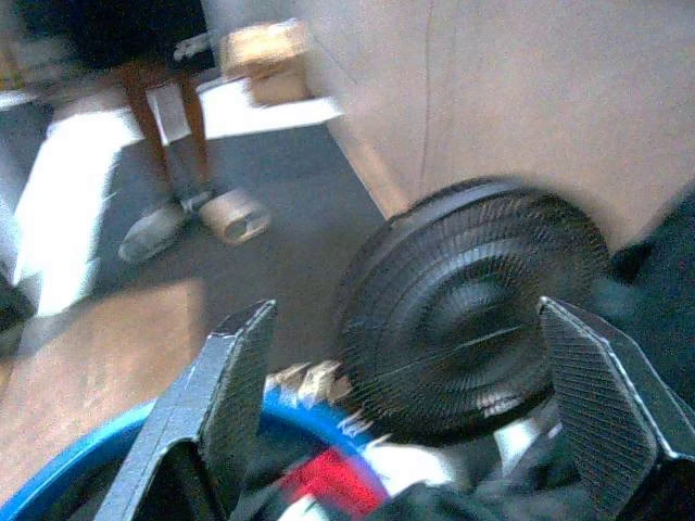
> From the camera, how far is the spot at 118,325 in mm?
Roughly 1019 millimeters.
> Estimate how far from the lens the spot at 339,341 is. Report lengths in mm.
Roughly 435 millimeters.
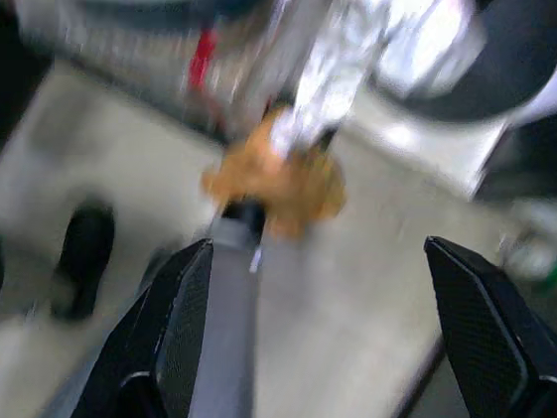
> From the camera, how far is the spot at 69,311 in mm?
Roughly 596 millimeters.
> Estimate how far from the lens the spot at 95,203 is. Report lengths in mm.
Roughly 614 millimeters.
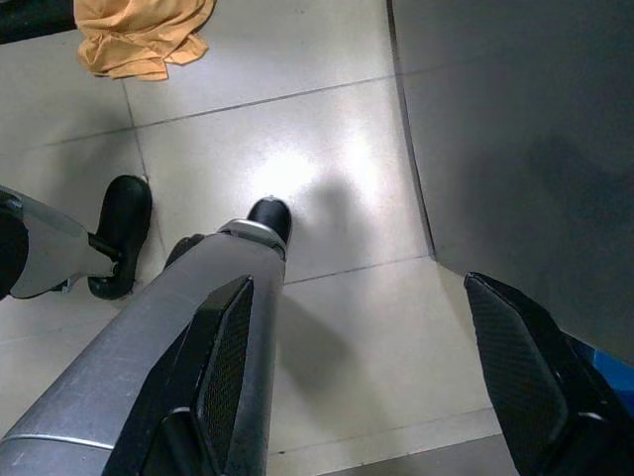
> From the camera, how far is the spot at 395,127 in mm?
Roughly 614 millimeters.
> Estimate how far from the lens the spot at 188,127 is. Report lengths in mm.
Roughly 609 millimeters.
